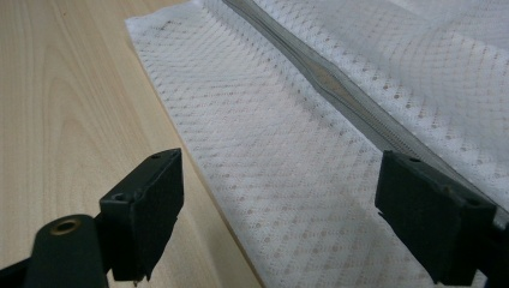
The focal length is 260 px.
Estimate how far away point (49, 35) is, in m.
0.202
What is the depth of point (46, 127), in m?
0.152
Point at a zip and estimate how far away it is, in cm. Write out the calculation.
Location: (336, 90)
Opposite edges: (343, 114), (363, 92)
Apparent size = √((363 - 343)² + (114 - 92)²) = 30 px
Physical size ≈ 1.5 cm
Distance from the camera = focal length · physical size / apparent size = 260 · 1.5 / 30 = 13.0 cm
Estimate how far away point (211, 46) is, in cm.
18.4
